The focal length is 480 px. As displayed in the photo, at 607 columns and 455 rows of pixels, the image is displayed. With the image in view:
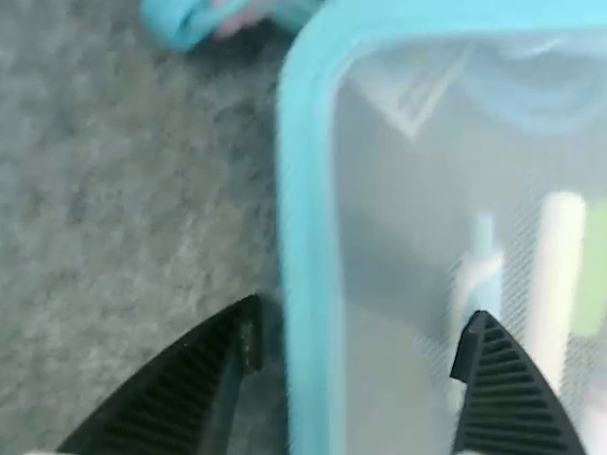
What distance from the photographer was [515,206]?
135 millimetres

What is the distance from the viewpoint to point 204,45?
0.353ft

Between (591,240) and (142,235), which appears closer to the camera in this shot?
(142,235)

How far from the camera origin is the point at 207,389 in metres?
0.095

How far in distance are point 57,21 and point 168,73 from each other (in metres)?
0.023

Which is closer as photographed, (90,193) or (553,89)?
(90,193)

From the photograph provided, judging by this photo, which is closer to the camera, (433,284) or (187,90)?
(187,90)

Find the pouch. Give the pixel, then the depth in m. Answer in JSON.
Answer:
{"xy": [411, 194], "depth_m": 0.128}

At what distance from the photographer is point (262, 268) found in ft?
0.403

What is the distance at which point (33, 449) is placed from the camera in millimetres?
121

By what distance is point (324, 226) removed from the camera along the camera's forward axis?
120 millimetres

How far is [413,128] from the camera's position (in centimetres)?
12.4

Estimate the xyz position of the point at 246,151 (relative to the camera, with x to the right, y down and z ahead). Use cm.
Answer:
(-1.4, -1.8, 11.5)

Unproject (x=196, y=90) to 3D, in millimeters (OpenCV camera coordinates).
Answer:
(-24, -31, 109)

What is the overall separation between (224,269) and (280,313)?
19 millimetres

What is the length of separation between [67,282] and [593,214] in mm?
143

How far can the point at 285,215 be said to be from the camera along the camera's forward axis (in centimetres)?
11.8

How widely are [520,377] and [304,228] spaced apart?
0.190 feet
